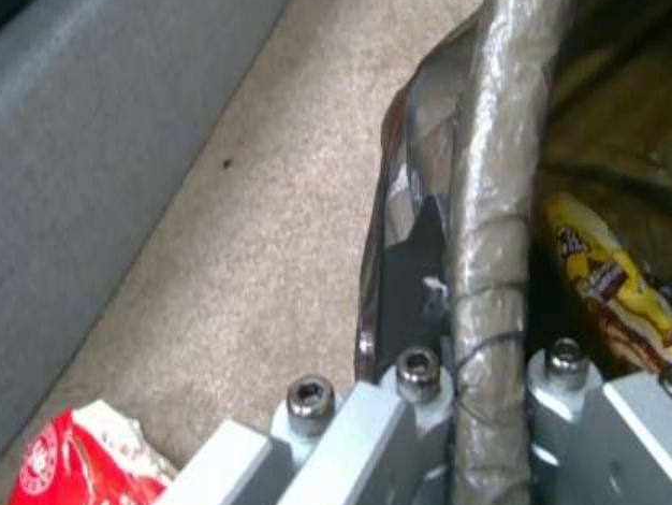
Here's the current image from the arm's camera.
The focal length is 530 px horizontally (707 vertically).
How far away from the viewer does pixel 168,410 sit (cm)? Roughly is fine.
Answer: Roughly 45 centimetres.
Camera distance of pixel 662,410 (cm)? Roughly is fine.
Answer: The depth is 7 centimetres.
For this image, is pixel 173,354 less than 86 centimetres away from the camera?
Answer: yes
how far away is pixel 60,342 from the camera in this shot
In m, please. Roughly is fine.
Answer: I'd say 0.47 metres.
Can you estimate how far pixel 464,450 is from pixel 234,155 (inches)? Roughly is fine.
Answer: I get 20 inches.
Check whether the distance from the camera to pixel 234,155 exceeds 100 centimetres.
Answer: no
